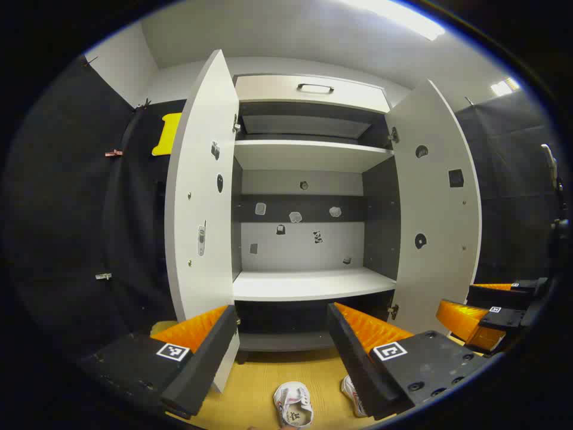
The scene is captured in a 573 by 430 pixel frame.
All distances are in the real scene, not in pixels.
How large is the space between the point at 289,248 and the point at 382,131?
1.980ft

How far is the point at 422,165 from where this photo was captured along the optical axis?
0.363m

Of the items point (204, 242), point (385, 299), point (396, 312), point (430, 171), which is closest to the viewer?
point (204, 242)

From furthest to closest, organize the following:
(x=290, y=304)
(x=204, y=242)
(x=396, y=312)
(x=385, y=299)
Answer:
(x=290, y=304) > (x=385, y=299) > (x=396, y=312) > (x=204, y=242)

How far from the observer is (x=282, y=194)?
74.3 cm

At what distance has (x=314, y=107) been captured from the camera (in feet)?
1.767

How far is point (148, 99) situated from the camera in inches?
33.91

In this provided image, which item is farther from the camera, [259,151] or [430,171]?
[259,151]

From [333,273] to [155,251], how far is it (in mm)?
813

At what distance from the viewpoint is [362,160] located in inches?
24.22

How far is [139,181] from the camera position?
76.9 centimetres

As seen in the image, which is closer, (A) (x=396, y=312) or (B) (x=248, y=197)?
(A) (x=396, y=312)

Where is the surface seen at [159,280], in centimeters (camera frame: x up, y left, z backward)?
(-37.2, 62.8, -74.1)

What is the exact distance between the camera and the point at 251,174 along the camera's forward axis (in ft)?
2.448

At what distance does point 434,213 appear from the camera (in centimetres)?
32.7

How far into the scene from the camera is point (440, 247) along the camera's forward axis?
0.300m

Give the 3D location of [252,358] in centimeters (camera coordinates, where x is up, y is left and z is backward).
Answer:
(-54.3, 10.8, -45.9)

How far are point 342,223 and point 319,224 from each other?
9.7 cm

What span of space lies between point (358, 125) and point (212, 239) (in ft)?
2.251

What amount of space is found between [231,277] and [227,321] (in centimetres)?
34.5

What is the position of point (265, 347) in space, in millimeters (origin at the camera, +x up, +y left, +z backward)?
(-418, 56, -409)

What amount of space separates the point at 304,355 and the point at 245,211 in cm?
65.5

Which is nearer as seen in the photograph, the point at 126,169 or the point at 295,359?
the point at 295,359
